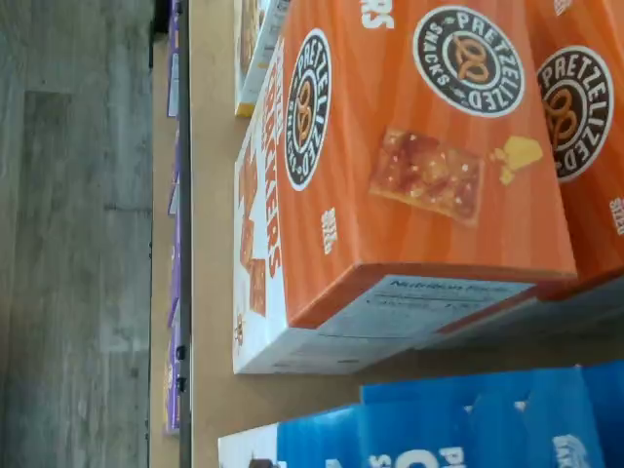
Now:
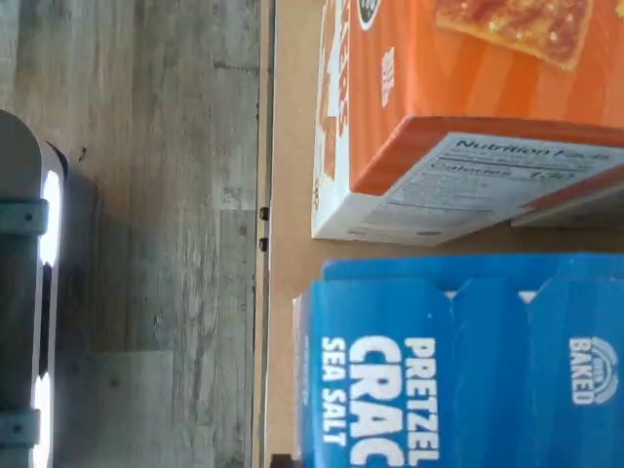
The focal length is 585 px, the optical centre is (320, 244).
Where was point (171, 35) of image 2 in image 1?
[59, 180]
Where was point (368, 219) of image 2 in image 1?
[297, 352]
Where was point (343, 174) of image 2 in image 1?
[278, 310]
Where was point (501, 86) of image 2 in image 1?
[425, 238]
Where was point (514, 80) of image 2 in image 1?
[434, 234]
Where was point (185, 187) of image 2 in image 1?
[71, 331]
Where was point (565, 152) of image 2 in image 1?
[474, 287]
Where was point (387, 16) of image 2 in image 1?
[324, 182]
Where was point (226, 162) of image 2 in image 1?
[117, 302]
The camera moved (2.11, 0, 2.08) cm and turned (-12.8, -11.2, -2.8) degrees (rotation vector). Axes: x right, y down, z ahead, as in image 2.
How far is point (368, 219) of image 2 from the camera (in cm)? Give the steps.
Match in image 1: (297, 352)
Lens distortion: small
Without the rotation = (297, 352) rotated by (12.8, 11.2, 2.8) degrees = (410, 222)
Shift in x = 410 - 368 = 42 px
Pixels from centre = 410 - 320 = 90 px
Depth = (focal length * move right - pixels from centre * move ahead) / shift = (585 * 2.11 - 90 * 2.08) / 42 = (1234.35 - 187.2) / 42 = 1047.15 / 42 = 24.9 cm
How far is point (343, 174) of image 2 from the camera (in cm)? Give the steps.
Match in image 1: (278, 310)
Lens distortion: small
Without the rotation = (278, 310) rotated by (12.8, 11.2, 2.8) degrees = (393, 179)
Shift in x = 393 - 343 = 50 px
Pixels from centre = 393 - 320 = 73 px
Depth = (focal length * move right - pixels from centre * move ahead) / shift = (585 * 2.11 - 73 * 2.08) / 50 = (1234.35 - 151.84) / 50 = 1082.51 / 50 = 21.7 cm
